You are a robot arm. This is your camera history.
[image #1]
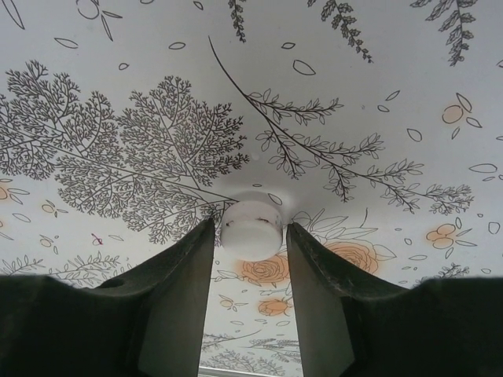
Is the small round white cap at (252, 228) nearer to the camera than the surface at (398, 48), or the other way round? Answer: surface at (398, 48)
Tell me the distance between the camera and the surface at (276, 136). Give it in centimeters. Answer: 12.3
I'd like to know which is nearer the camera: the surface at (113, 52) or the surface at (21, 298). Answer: surface at (21, 298)
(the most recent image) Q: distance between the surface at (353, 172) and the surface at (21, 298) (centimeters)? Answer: 12.1
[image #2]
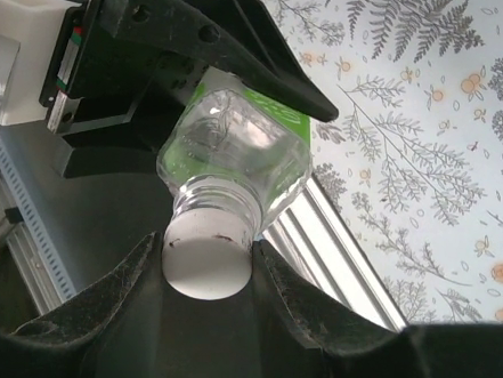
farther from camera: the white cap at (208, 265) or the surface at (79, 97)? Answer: surface at (79, 97)
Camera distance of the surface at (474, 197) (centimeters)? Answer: 40.6
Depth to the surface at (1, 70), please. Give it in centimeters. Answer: 14.4
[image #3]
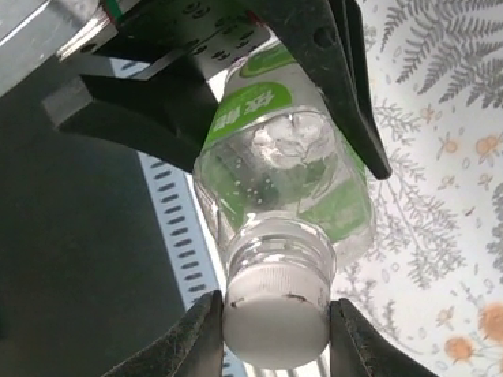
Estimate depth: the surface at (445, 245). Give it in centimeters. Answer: 42.4
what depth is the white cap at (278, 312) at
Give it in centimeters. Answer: 13.3
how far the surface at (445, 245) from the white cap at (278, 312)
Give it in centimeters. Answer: 32.8
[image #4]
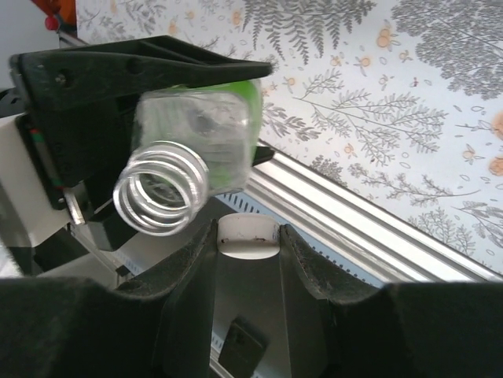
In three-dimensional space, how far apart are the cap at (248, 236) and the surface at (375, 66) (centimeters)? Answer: 26.7
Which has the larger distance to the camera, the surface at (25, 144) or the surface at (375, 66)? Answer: surface at (375, 66)
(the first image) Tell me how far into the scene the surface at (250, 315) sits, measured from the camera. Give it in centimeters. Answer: 20.3
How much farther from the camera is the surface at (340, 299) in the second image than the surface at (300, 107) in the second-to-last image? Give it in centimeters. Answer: 30.0
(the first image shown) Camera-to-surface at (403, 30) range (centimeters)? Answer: 9.8
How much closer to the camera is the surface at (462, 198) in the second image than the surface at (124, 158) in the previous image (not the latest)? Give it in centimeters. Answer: 12.0
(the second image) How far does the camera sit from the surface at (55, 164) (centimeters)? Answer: 20.4
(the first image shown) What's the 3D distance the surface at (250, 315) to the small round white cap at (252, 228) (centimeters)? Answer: 9.7
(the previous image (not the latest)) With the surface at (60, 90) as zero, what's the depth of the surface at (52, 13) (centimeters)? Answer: -6.2
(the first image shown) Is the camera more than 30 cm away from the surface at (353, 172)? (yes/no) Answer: no
